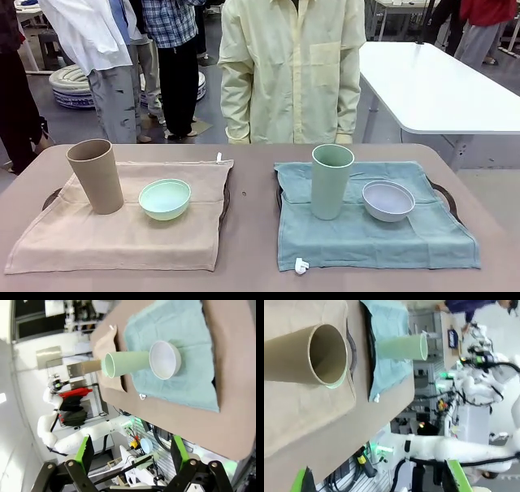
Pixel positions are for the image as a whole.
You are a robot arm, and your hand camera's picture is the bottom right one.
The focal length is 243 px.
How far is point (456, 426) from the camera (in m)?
2.559
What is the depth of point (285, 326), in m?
0.459
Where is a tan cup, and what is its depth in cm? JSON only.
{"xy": [299, 356], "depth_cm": 29.6}
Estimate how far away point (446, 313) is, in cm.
243.2
